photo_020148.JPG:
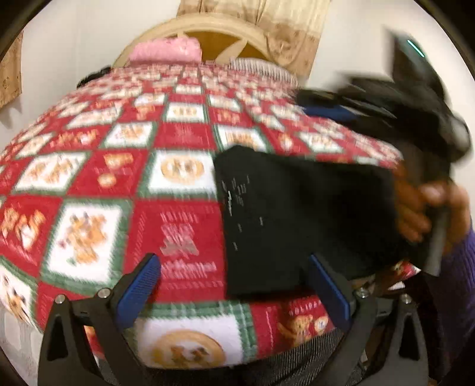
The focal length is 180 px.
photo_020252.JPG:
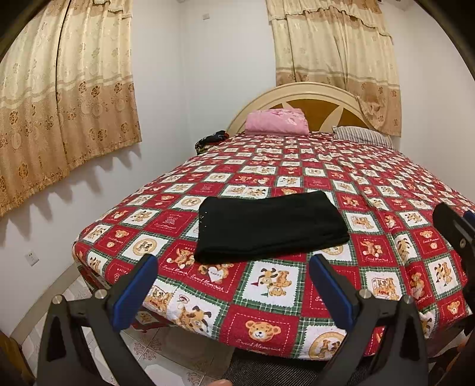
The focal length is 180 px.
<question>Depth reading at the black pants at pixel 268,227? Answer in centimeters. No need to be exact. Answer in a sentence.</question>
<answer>The estimated depth of the black pants at pixel 268,227 from the camera is 31 centimetres.</answer>
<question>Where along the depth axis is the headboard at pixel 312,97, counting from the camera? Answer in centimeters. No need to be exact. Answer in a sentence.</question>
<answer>The photo places the headboard at pixel 312,97 at a depth of 137 centimetres.</answer>
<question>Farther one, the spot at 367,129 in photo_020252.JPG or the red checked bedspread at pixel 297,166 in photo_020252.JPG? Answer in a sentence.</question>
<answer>Of the spot at 367,129 in photo_020252.JPG and the red checked bedspread at pixel 297,166 in photo_020252.JPG, the one farther from the camera is the spot at 367,129 in photo_020252.JPG.</answer>
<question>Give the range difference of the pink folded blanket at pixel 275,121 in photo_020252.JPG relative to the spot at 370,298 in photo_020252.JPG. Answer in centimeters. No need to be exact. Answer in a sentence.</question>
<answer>From the camera, the pink folded blanket at pixel 275,121 in photo_020252.JPG is more distant than the spot at 370,298 in photo_020252.JPG by 127 centimetres.</answer>
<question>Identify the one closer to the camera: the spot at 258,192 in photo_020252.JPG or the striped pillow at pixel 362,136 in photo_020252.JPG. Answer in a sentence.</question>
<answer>In the depth comparison of the spot at 258,192 in photo_020252.JPG and the striped pillow at pixel 362,136 in photo_020252.JPG, the closer one is the spot at 258,192 in photo_020252.JPG.</answer>
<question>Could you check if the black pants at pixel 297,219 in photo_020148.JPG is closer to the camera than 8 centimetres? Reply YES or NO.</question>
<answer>NO</answer>
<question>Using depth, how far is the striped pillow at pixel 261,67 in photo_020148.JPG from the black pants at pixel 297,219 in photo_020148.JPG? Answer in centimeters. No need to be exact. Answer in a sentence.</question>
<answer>The actual distance between the striped pillow at pixel 261,67 in photo_020148.JPG and the black pants at pixel 297,219 in photo_020148.JPG is close to 145 centimetres.</answer>
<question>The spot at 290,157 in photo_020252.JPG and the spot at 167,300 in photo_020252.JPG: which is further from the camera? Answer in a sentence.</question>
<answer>Ranking the spot at 290,157 in photo_020252.JPG and the spot at 167,300 in photo_020252.JPG by depth, the farther comes out as the spot at 290,157 in photo_020252.JPG.</answer>
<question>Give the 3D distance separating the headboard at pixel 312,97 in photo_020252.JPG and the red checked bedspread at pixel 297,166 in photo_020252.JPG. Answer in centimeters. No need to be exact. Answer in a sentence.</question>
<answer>The headboard at pixel 312,97 in photo_020252.JPG and the red checked bedspread at pixel 297,166 in photo_020252.JPG are 119 centimetres apart.</answer>
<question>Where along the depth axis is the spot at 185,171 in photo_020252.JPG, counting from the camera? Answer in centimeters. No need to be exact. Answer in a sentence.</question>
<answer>The depth of the spot at 185,171 in photo_020252.JPG is 74 centimetres.</answer>
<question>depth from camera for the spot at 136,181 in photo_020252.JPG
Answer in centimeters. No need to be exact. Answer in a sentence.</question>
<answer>The spot at 136,181 in photo_020252.JPG has a depth from the camera of 134 centimetres.</answer>
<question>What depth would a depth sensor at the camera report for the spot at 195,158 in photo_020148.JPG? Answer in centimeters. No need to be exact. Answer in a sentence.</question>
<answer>Seen from the camera, the spot at 195,158 in photo_020148.JPG lies at a depth of 22 centimetres.</answer>
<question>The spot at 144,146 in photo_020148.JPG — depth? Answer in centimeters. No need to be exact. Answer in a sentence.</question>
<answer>The depth of the spot at 144,146 in photo_020148.JPG is 22 centimetres.</answer>
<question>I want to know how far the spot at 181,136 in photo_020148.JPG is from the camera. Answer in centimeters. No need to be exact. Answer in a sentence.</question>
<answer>Judging by eye, the spot at 181,136 in photo_020148.JPG is 26 centimetres from the camera.</answer>
